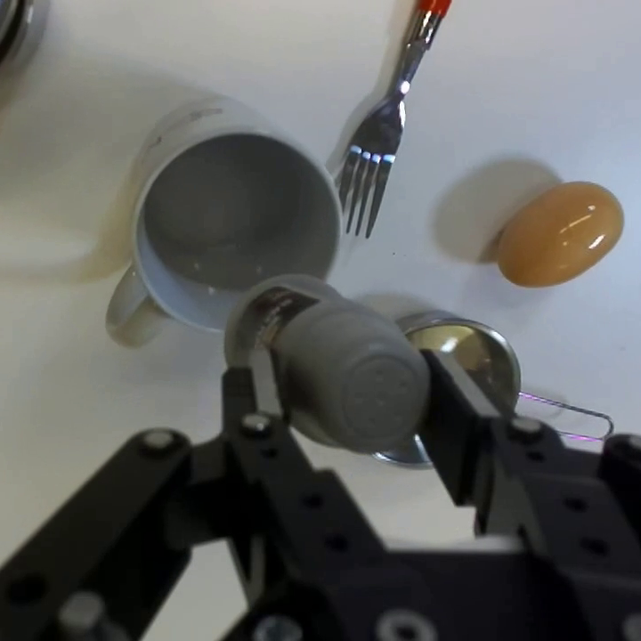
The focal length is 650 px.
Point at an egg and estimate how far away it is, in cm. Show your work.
Pixel: (560, 237)
Opposite edges: (535, 199), (583, 272)
Size in the image = √((583 − 535)² + (272 − 199)²) = 87 px
True size ≈ 4.4 cm
Depth = focal length × true size / size in the image = 650 × 4.4 / 87 = 32.9 cm
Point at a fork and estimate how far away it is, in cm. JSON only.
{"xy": [374, 145], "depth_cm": 32.8}
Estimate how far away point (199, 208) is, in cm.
33.1
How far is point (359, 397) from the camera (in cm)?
15.1
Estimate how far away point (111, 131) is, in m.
0.319
